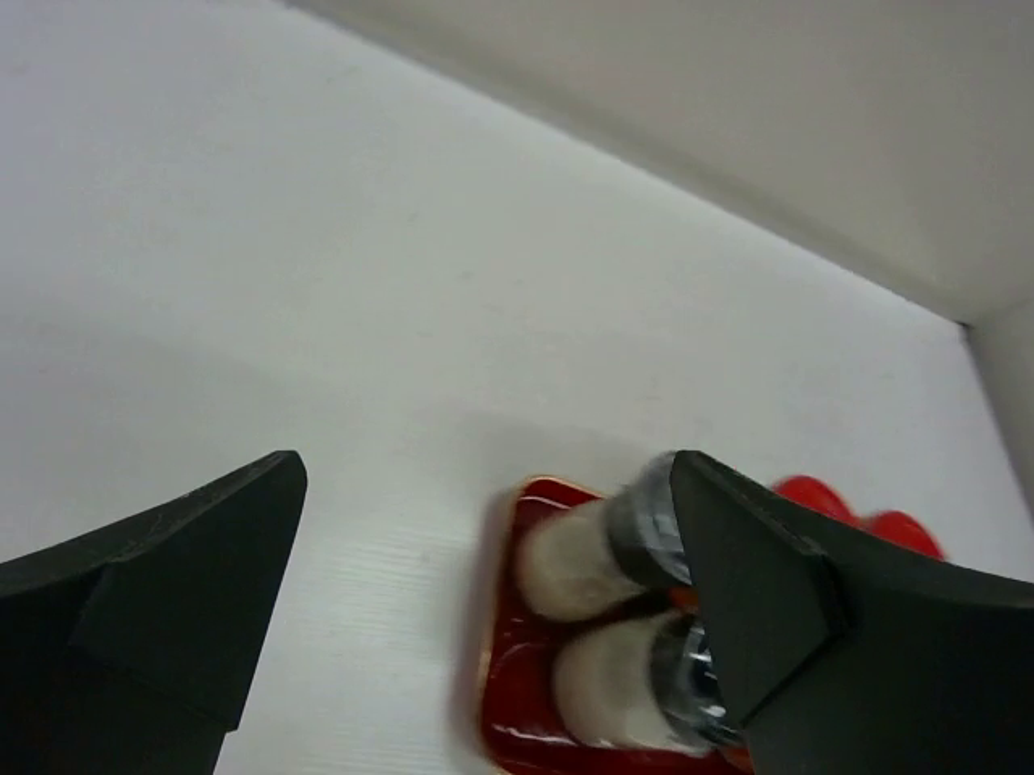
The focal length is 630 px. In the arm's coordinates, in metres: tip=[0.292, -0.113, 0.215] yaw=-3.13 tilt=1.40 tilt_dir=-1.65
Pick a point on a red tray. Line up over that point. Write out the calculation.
Red tray: pixel (525, 741)
Where the gripper would land: (302, 610)
Error right in the image ≈ 0.124 m
Error up in the image ≈ -0.057 m
Image right, in the arm's axes = (cos(yaw), sin(yaw)) = (cos(-3.13), sin(-3.13)) = (-1.000, -0.012)
Image up, in the arm's axes = (-sin(yaw), cos(yaw)) = (0.012, -1.000)
Move = error right × image right + error up × image up = 0.124 × (-1.000, -0.012) + (-0.057) × (0.012, -1.000) = (-0.125, 0.056) m
New position = tip + move = (0.292, -0.113) + (-0.125, 0.056) = (0.167, -0.057) m
Distance to move = √((-0.125)² + 0.056²) = 0.137 m
Lined up before moving (within 0.02 m)? 0.137 ≥ 0.02, so no
